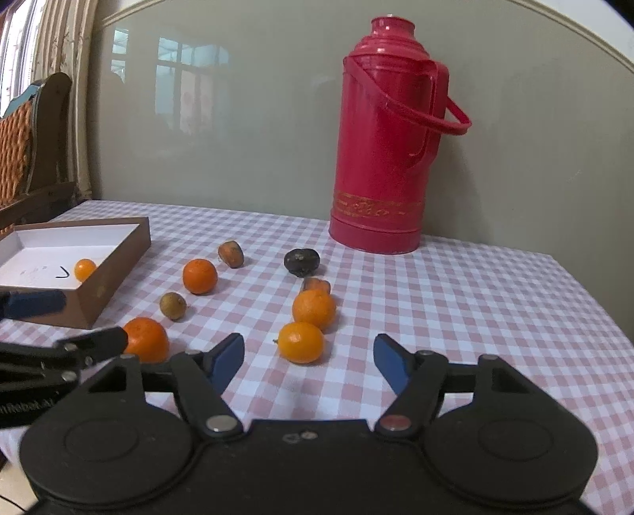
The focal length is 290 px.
Query: Which is closer to the camera if you compare point <141, 353> and point <505, 176>?
(A) point <141, 353>
(B) point <505, 176>
Result: (A)
Query: Which is closer to the camera if you compare point <130, 74> and point <556, 335>?
(A) point <556, 335>
(B) point <130, 74>
Result: (A)
Query: Which is closer to the camera if you compare point <197, 192> and point <331, 236>?
(A) point <197, 192>
(B) point <331, 236>
Result: (B)
Query: What distance is point <156, 376> from the camera at?
(A) 12.2 centimeters
(B) 7.9 centimeters
Result: (B)
Query: How far apart are point <505, 176> and point <331, 236> in real space, point to point?
(A) 25.6 centimeters
(B) 35.9 centimeters
Result: (B)
Query: How much distance lies between point <556, 335> and point <197, 192>, point to point?
(A) 69.8 centimeters
(B) 99.8 centimeters
(C) 48.8 centimeters
Result: (A)
